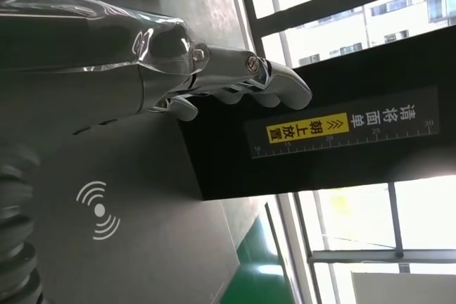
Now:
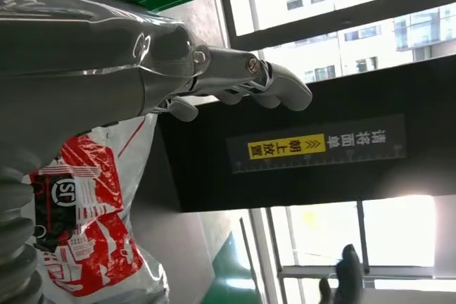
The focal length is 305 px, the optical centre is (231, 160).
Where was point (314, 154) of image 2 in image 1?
[337, 135]
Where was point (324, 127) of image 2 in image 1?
[346, 105]
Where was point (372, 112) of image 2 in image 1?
[399, 87]
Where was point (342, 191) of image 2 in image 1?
[369, 173]
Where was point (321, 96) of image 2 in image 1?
[340, 73]
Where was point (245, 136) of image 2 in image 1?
[264, 120]
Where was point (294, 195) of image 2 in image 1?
[317, 179]
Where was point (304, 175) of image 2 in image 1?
[327, 158]
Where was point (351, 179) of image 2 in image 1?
[378, 160]
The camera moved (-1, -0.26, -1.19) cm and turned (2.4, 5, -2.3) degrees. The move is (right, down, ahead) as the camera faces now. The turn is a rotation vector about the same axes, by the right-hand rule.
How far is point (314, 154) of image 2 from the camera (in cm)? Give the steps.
Match in image 1: (337, 135)
Lens distortion: small
With the camera's turn undone = (337, 135) rotated by (-2.4, -5, 2.3) degrees = (308, 152)
Parallax in x = 308 - 314 = -6 px, too small to triangulate
Estimated depth ≈ 38.8 cm
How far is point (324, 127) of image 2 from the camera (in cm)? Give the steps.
Match in image 1: (346, 105)
Lens distortion: small
With the camera's turn undone = (346, 105) rotated by (-2.4, -5, 2.3) degrees = (318, 123)
Parallax in x = 318 - 324 = -6 px, too small to triangulate
Estimated depth ≈ 37.6 cm
